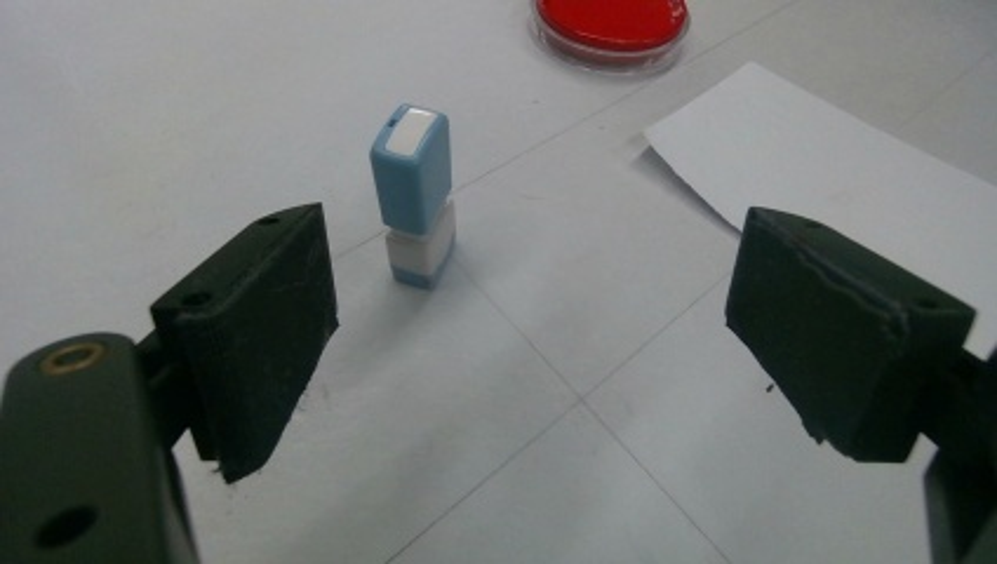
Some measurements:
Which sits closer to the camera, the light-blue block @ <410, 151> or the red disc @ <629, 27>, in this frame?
The light-blue block.
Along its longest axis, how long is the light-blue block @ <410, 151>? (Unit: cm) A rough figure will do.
Approximately 4cm.
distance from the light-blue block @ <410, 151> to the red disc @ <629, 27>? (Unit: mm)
Approximately 168mm.
